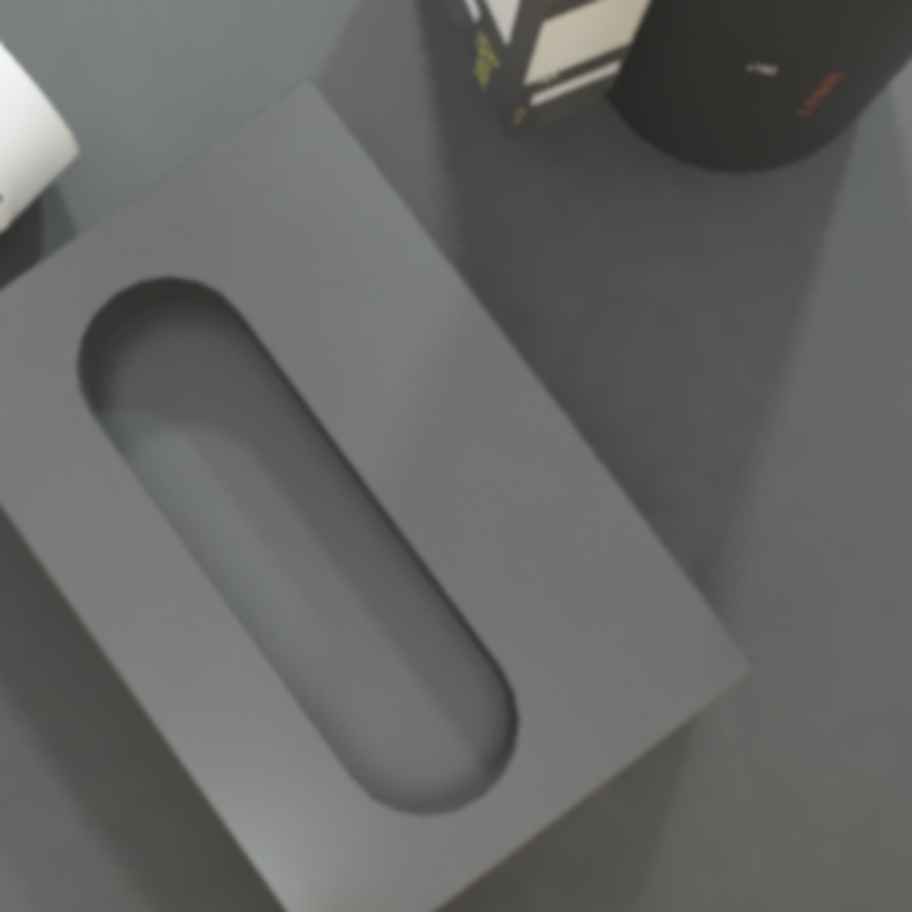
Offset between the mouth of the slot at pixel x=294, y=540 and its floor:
17 millimetres
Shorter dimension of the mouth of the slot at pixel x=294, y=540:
28 millimetres
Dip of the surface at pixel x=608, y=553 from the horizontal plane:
0 deg
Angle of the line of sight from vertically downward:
9 deg
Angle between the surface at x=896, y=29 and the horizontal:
90 deg
